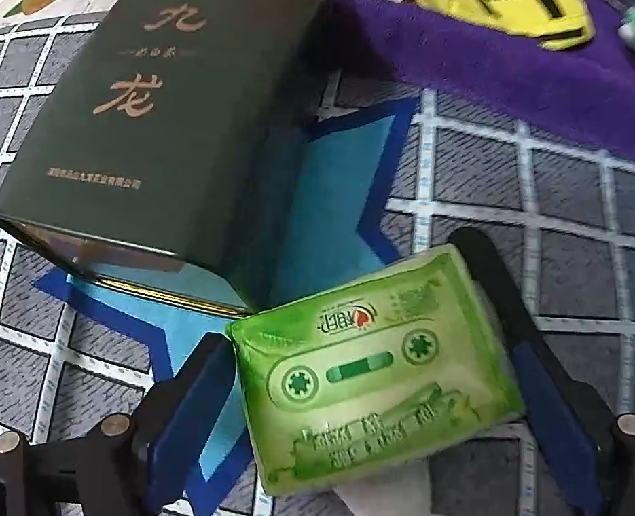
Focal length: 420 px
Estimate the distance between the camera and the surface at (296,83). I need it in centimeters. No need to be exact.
About 12 centimeters.
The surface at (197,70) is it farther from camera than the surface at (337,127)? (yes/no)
no
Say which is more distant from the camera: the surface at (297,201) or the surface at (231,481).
The surface at (297,201) lies farther out.
